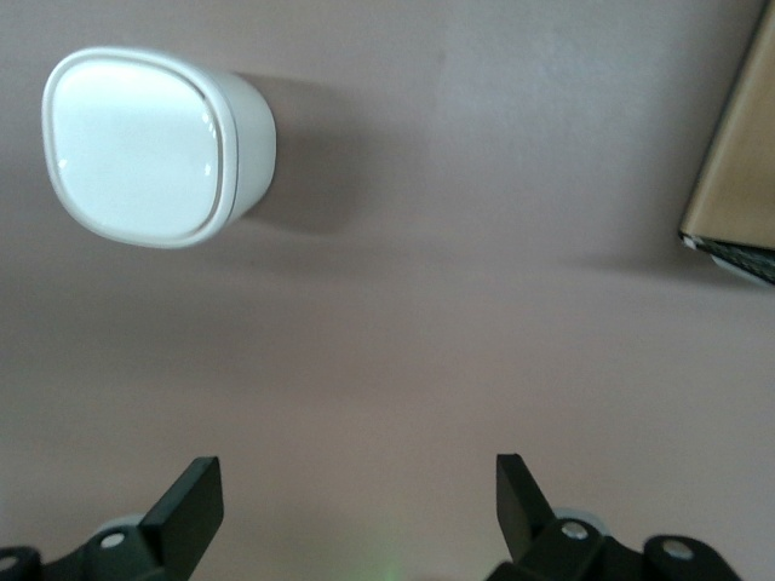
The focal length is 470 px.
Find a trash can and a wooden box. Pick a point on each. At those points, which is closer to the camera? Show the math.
Trash can: at (150, 145), depth ≈ 31.4 cm
Wooden box: at (735, 171), depth ≈ 40.3 cm
Depths: 31.4 < 40.3
Closer to the camera: trash can
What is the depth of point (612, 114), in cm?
41.5
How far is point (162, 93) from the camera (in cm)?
30.2
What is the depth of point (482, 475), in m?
0.57
